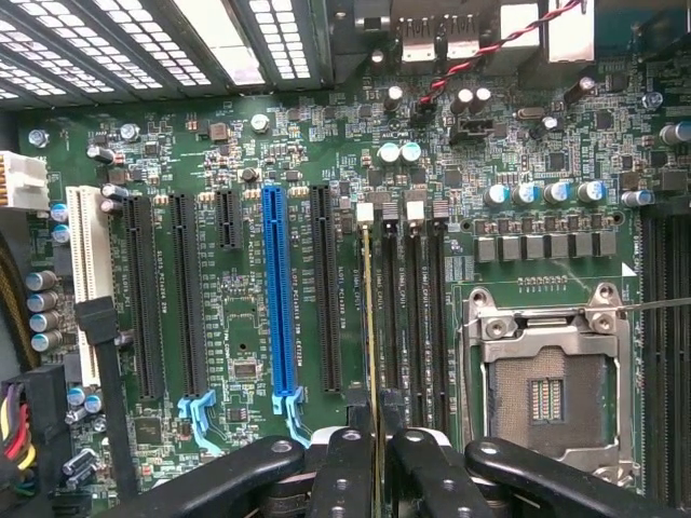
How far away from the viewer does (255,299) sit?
191 mm

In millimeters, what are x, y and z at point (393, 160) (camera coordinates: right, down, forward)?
(21, -44, 179)

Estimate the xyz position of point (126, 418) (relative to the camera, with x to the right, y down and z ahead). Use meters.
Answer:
(-0.101, 0.071, 0.195)

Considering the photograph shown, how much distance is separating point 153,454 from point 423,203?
0.553 ft

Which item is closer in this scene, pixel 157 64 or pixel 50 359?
pixel 157 64

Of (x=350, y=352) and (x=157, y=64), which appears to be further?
(x=350, y=352)

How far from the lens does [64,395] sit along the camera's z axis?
7.48 inches

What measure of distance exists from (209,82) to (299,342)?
0.12 m

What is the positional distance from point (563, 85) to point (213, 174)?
15.6 cm

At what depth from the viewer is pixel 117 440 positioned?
186 millimetres

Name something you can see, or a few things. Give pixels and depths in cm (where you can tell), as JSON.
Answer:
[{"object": "ram", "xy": [369, 325]}, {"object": "processor socket", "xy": [545, 382], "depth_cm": 18.6}]

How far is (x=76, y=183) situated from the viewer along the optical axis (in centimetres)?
19.0

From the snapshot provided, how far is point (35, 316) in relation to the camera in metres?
0.18

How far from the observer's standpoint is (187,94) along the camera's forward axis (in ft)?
0.60

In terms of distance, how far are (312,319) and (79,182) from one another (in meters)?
0.12

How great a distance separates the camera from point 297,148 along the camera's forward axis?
0.612 ft

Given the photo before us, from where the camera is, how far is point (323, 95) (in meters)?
0.18
